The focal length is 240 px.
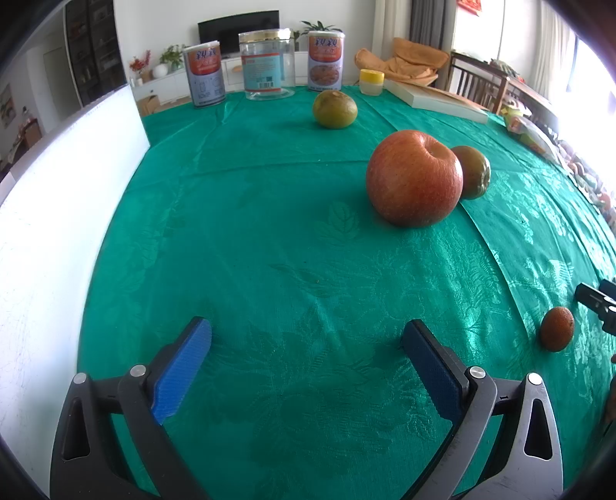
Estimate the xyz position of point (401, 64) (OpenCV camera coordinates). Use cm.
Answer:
(85.8, -169.5, 147.5)

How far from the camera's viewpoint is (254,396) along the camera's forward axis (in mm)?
95

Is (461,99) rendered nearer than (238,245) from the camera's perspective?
No

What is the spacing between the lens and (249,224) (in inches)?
6.20

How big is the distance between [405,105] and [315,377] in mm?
435

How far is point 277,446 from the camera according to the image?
0.081m

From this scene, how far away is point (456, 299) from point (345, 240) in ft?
0.262

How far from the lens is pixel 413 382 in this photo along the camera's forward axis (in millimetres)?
97

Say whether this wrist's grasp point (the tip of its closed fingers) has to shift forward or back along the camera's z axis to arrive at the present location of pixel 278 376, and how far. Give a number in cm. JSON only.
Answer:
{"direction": "back", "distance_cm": 2.9}

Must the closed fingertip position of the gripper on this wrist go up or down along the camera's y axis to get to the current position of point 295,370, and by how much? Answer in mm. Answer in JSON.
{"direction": "down", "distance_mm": 19}

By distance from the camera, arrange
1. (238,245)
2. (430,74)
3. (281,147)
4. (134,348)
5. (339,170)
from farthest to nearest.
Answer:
1. (430,74)
2. (281,147)
3. (339,170)
4. (238,245)
5. (134,348)

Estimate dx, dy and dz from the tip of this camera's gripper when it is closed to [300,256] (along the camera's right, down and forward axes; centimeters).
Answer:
(-0.3, -3.4, 1.1)

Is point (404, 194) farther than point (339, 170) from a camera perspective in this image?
No

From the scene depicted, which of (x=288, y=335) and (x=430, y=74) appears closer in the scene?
(x=288, y=335)

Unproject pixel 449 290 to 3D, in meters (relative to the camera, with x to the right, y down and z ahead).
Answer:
(0.088, 0.022, 0.126)

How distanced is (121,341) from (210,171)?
0.161 m

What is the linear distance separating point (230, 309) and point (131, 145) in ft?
0.776

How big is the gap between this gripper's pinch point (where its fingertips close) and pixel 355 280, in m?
0.035

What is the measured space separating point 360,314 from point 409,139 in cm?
10.8

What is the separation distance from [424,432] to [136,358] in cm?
15.6

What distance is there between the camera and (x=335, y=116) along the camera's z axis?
22.7cm

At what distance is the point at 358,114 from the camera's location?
0.284 meters

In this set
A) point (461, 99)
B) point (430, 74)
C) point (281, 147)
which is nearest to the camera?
point (281, 147)

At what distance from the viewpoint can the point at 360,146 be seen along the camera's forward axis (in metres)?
0.223

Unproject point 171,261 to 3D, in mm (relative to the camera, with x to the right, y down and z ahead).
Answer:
(-88, 4, 139)

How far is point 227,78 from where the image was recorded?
193.3cm

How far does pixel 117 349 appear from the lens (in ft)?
0.333
